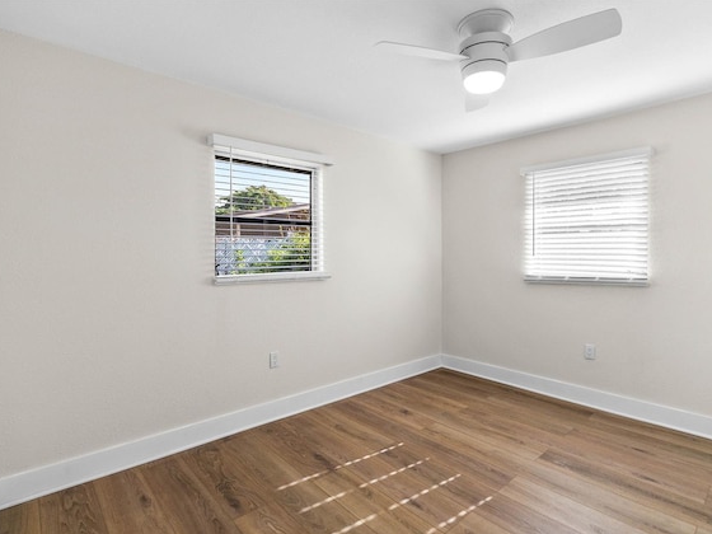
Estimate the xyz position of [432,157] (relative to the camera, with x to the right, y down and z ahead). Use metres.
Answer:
(0.82, -1.17, 4.29)

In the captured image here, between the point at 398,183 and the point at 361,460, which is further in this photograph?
the point at 398,183

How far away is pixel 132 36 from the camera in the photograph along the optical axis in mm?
2102

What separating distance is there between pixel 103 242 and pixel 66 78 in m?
0.89

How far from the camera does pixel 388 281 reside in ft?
12.7

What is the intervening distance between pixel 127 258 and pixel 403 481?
6.67 feet

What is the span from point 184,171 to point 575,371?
3399 mm

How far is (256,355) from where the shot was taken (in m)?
2.99

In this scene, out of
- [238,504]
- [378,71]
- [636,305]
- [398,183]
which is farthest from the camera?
[398,183]

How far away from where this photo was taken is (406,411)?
127 inches

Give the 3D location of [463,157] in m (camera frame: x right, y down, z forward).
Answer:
(1.12, -1.14, 4.17)

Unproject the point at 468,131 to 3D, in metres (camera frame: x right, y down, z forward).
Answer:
(1.00, -1.20, 3.56)

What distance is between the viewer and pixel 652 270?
2.93 meters

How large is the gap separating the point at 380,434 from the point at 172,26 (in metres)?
2.71

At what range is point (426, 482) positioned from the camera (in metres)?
2.22

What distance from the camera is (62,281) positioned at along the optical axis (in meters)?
2.22

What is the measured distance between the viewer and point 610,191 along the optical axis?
10.3 ft

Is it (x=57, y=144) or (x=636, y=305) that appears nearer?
(x=57, y=144)

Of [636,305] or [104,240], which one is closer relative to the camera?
[104,240]

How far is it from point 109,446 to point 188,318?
2.71 ft

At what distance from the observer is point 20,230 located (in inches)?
82.9

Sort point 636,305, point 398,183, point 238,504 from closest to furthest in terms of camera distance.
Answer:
point 238,504
point 636,305
point 398,183

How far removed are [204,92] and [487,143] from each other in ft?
8.48
